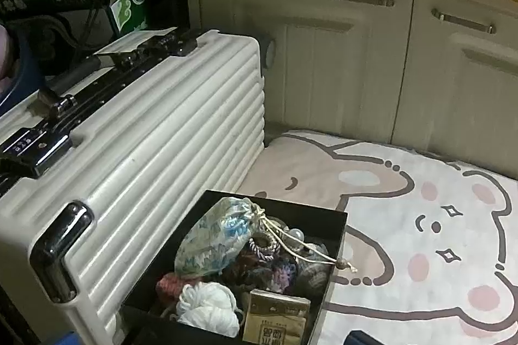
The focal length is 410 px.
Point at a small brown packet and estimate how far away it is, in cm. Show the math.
Position in the image: (275, 325)
Endpoints: (245, 313), (304, 327)
Apparent span = sqrt((304 - 245)^2 + (327 - 313)^2) = 61 px
True span: about 5.4 cm
Depth = focal length * true span / apparent span = 410 * 5.4 / 61 = 36.3 cm
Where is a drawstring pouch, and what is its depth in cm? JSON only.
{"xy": [213, 243], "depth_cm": 37.1}
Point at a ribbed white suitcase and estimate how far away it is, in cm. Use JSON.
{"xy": [114, 164], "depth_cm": 33.5}
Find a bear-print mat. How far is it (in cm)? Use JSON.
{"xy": [486, 256], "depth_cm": 46.2}
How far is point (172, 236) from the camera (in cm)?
44.8
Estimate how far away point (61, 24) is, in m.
0.61
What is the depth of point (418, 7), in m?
0.49
